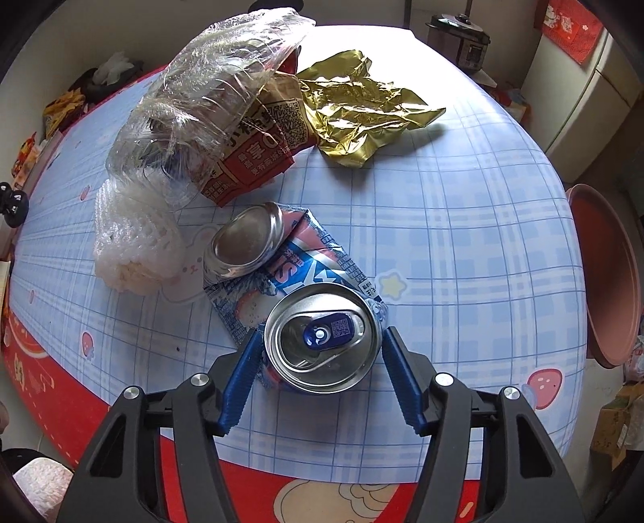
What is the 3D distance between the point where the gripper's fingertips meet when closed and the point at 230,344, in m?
0.059

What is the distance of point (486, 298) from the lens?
0.405 feet

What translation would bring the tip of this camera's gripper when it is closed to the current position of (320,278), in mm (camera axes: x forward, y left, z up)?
(4, 1, 31)

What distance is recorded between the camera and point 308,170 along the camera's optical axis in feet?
0.579

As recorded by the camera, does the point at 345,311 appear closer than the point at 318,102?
Yes

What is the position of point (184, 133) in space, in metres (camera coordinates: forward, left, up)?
(0.097, 0.068, 0.067)

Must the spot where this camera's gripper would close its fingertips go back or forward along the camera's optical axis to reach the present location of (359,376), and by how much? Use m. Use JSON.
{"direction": "back", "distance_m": 0.027}

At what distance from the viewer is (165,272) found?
5.21 inches

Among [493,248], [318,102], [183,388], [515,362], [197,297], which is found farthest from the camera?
[318,102]

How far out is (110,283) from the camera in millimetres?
110

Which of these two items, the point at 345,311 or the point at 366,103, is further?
the point at 366,103

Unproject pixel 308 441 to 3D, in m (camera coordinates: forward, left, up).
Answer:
(0.117, 0.007, -0.100)

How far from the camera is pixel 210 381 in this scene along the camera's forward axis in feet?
0.231

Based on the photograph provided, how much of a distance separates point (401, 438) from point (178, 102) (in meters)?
0.230

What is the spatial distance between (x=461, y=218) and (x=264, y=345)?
144mm

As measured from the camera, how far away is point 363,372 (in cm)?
10.3

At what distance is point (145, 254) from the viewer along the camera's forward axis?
0.366 ft

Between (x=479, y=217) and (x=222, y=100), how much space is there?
17.4 cm

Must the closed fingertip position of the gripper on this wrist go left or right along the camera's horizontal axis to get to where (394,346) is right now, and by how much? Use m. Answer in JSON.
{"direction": "right", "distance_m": 0.030}

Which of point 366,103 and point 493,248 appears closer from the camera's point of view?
point 493,248

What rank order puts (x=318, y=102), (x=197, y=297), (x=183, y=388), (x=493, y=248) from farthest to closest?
(x=318, y=102)
(x=197, y=297)
(x=493, y=248)
(x=183, y=388)

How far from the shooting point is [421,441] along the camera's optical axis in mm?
108

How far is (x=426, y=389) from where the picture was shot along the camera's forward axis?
70 mm

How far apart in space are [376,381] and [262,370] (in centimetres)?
6.3

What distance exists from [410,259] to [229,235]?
111 millimetres

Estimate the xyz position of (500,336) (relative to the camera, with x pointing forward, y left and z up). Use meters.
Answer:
(0.112, -0.104, -0.040)
